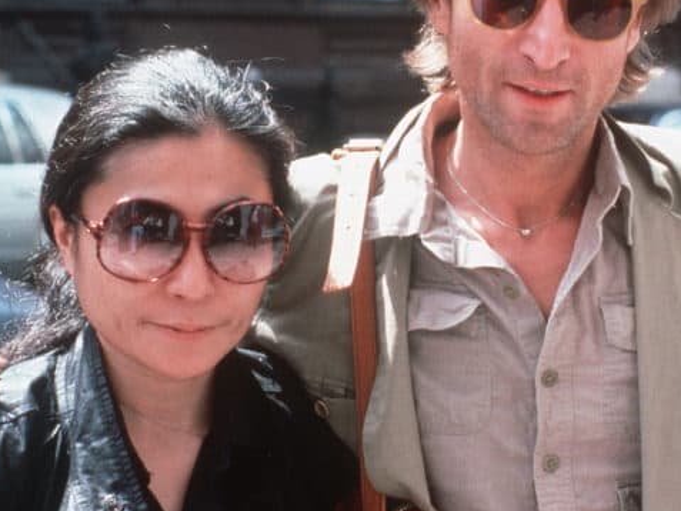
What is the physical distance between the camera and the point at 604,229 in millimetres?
2475

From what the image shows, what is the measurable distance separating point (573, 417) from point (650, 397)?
0.11 meters

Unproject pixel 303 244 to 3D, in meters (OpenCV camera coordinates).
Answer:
(-0.05, -0.02, 2.58)

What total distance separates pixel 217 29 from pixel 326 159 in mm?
15989

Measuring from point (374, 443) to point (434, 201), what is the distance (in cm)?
37

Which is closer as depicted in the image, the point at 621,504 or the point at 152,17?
the point at 621,504

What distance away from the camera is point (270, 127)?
232cm

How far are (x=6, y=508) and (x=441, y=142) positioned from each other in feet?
3.00

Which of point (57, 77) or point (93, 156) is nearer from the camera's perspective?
point (93, 156)

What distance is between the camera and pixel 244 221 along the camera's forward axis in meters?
2.25

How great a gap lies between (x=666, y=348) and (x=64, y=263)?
0.81m

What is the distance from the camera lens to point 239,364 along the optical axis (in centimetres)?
240

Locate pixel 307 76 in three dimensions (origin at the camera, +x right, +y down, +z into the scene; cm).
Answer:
(-36, -194, 1887)

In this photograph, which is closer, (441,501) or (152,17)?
(441,501)

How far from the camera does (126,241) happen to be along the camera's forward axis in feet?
7.23

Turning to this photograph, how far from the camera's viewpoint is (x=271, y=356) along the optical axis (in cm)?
252

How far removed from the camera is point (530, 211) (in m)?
2.52

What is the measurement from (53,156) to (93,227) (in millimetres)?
153

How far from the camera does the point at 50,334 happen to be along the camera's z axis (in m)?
2.38

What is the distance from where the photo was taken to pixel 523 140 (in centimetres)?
242

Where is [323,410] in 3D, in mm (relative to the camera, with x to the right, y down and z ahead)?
(-24, 218, 2477)
